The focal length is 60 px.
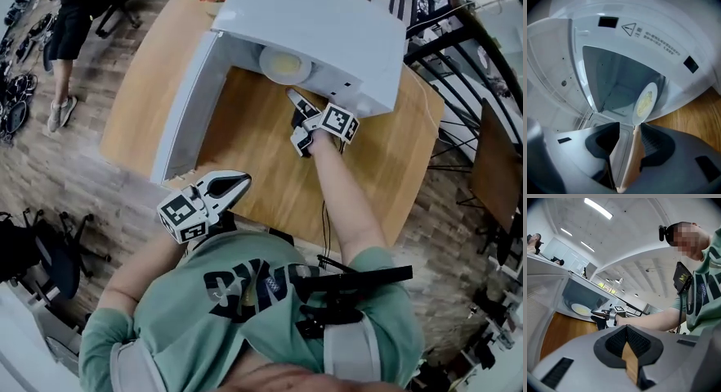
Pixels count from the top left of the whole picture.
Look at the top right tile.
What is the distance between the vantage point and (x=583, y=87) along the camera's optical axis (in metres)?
0.15

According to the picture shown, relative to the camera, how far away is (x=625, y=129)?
0.27 meters

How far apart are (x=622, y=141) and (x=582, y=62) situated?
0.33 meters

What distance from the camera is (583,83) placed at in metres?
0.14

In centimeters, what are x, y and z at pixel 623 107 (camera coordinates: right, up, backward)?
(-0.2, -6.3, -33.1)

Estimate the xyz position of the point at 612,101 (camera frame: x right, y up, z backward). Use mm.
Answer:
(-69, -29, -329)

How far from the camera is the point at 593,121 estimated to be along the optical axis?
0.25 metres

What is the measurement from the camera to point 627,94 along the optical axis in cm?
38.8

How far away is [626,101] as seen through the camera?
35.7 centimetres

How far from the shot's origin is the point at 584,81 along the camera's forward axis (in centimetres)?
13.4

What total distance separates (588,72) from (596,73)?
0.04 m

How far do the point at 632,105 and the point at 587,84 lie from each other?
0.886 ft

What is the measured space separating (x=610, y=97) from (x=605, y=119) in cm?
12.9

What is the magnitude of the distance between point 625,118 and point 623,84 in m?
0.24

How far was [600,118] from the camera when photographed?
0.27 meters

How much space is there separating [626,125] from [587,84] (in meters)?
0.26

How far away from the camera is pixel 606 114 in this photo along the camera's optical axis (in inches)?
11.27

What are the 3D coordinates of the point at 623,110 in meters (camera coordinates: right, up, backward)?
(-0.002, -0.079, -0.322)
